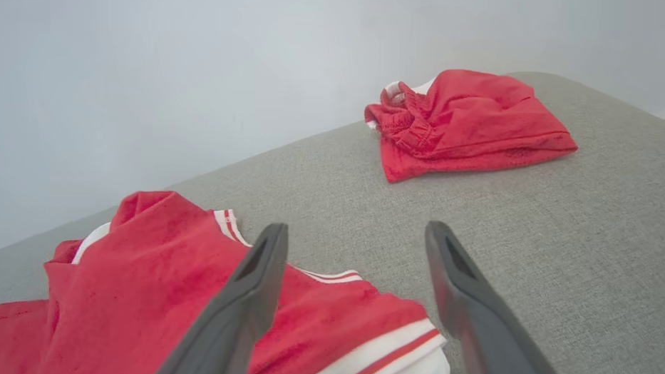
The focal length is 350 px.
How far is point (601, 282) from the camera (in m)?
0.189
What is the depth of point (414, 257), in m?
0.236
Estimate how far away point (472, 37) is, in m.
0.566
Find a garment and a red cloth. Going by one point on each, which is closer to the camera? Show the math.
Garment: pixel (73, 348), depth ≈ 16.6 cm
Red cloth: pixel (469, 127), depth ≈ 27.8 cm
Comparison: 16.6 < 27.8
Closer to the camera: garment
